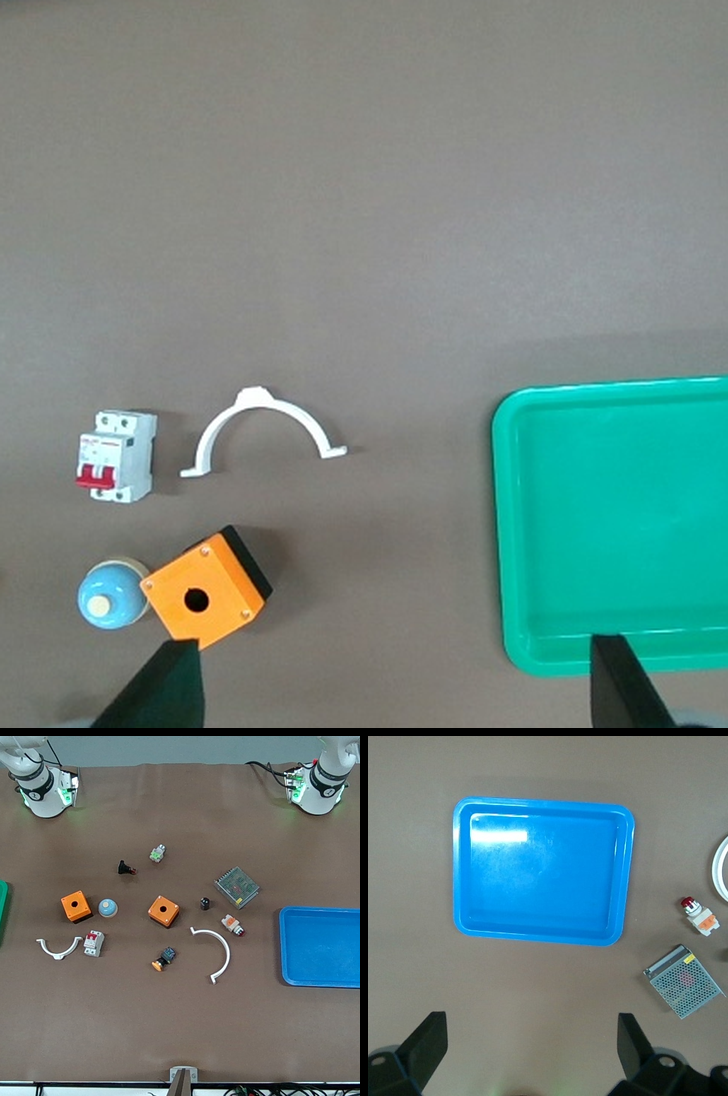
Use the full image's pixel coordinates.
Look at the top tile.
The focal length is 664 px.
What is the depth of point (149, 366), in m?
0.611
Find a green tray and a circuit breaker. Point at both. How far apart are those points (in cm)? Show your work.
Green tray: at (676, 385), depth ≈ 57.8 cm
Circuit breaker: at (117, 458), depth ≈ 55.3 cm
Gap across the image ≈ 48.2 cm
Depth gap = 57.8 - 55.3 = 2.5 cm
Distance = sqrt(gap across the image^2 + depth gap^2) = sqrt(48.2^2 + 2.5^2) = 48.3 cm
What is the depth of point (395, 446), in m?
0.612
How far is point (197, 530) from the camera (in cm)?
62.4
